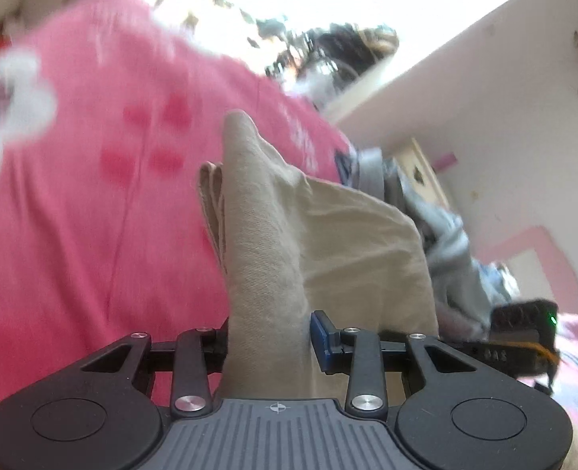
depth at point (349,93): 1.806m
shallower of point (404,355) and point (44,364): point (404,355)
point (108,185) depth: 0.250m
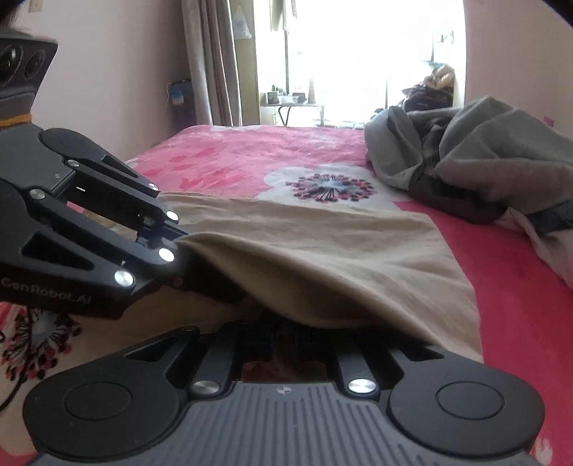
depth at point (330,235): 0.265m
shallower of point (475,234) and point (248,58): point (475,234)
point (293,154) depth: 0.578m
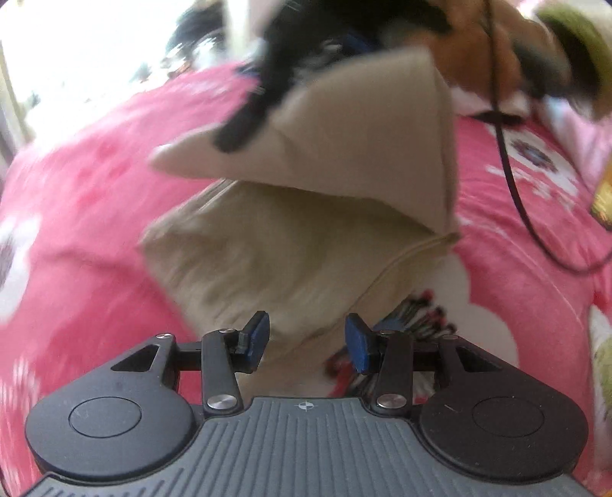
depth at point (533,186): 0.347m
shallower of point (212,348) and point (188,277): point (212,348)
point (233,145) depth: 0.155m
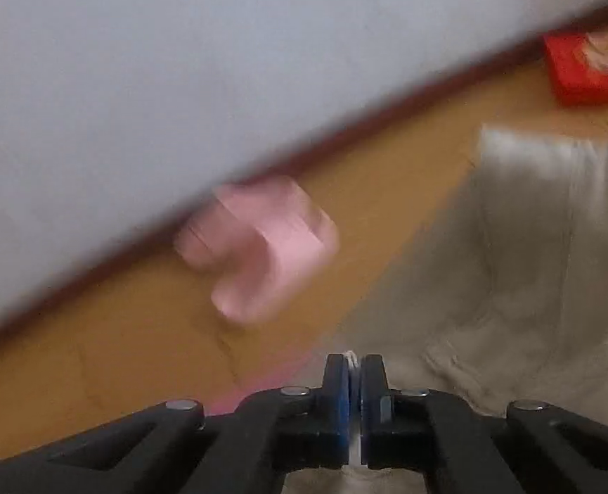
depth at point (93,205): 0.903m
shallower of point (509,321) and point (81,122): point (509,321)
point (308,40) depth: 0.842m
